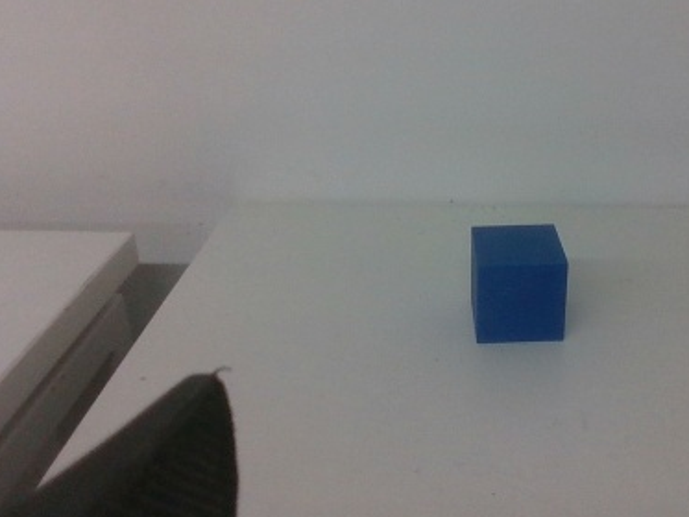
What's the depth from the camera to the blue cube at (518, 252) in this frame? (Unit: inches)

approximately 17.9 inches

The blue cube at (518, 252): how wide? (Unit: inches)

approximately 2.0 inches

